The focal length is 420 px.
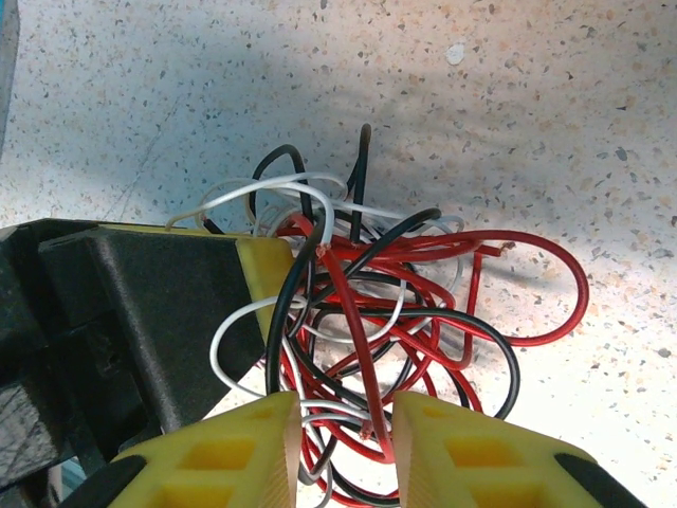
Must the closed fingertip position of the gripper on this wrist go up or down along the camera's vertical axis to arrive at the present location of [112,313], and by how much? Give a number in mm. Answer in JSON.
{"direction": "up", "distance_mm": 21}

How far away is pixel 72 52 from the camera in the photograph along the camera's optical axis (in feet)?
0.781

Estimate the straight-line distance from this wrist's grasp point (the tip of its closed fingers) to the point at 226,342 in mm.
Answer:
43

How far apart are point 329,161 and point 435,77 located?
0.185ft

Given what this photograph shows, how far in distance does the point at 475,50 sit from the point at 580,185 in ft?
0.217

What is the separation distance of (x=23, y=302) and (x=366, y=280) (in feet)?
0.406

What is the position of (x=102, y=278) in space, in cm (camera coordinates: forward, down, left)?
(9.8, 0.5, 5.7)

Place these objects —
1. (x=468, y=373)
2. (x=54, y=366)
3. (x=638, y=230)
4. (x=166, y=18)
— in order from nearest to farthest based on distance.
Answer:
(x=54, y=366) → (x=638, y=230) → (x=468, y=373) → (x=166, y=18)

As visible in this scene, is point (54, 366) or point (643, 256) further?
point (643, 256)

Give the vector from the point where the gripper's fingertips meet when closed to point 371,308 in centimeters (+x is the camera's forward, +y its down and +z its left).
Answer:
(7.5, -1.4, -1.1)

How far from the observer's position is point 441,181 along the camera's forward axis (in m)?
0.172

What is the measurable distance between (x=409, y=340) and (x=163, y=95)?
17.8cm

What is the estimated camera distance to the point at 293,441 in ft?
0.268

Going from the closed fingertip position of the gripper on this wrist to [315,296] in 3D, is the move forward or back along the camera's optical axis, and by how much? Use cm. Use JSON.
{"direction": "forward", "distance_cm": 6.0}

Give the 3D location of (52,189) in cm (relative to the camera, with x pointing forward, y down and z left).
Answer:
(25.8, -4.3, 18.1)

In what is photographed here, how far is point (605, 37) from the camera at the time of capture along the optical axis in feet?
0.477

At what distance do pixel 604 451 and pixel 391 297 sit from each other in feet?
0.335

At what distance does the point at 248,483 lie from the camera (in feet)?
0.187

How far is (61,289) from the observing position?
0.091m

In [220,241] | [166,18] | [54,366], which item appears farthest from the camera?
[166,18]

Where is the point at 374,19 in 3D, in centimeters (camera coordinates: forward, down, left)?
(17.4, -10.1, -1.5)

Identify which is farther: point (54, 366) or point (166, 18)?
point (166, 18)

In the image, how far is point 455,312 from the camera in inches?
6.00

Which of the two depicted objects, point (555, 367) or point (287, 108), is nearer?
point (555, 367)

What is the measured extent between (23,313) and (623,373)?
18.9 cm

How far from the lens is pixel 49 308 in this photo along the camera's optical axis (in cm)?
8.8

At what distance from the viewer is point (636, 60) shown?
0.143m
